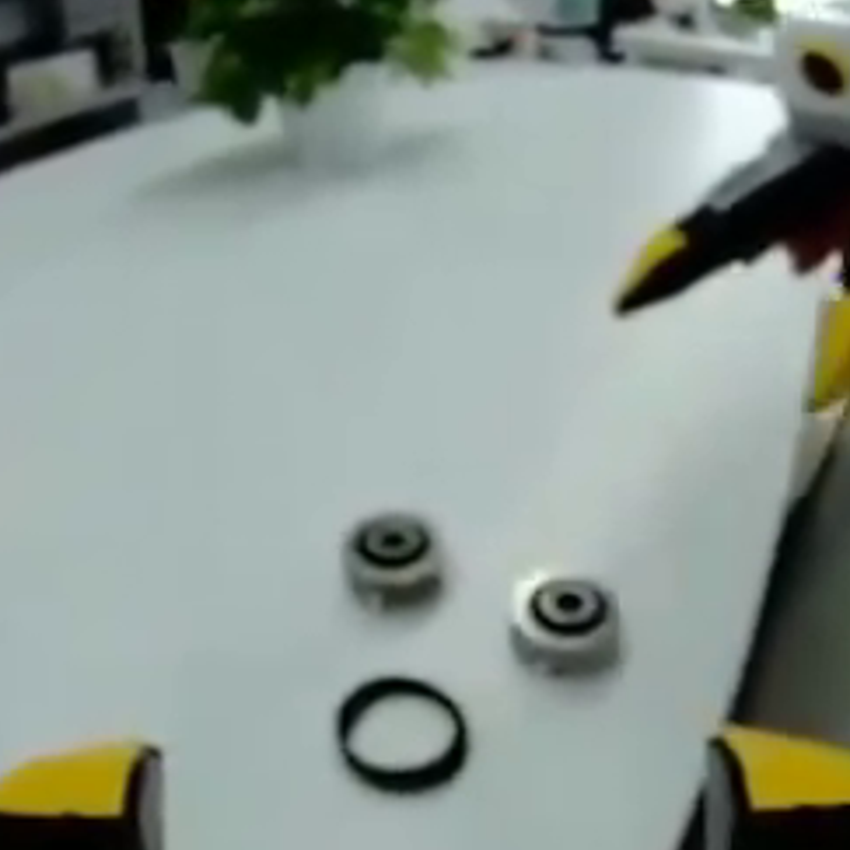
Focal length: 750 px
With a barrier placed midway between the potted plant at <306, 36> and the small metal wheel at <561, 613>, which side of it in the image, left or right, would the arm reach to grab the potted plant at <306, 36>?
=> Left.
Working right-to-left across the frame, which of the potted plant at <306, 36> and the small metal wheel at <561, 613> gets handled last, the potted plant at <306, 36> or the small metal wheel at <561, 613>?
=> The potted plant.
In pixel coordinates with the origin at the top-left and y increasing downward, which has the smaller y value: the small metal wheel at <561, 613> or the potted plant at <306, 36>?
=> The potted plant.
